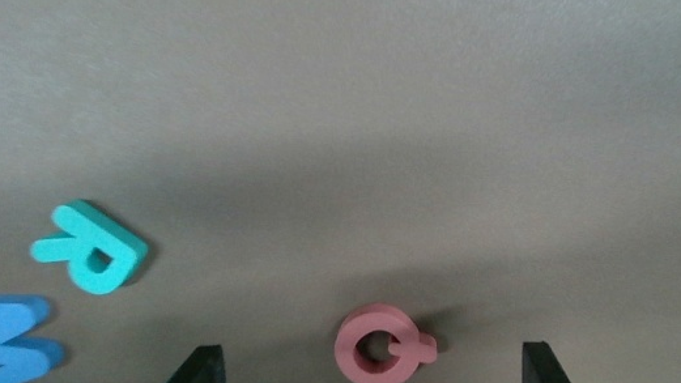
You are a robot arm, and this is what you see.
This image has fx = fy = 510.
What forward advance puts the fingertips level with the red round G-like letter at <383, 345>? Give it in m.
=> 0.04 metres
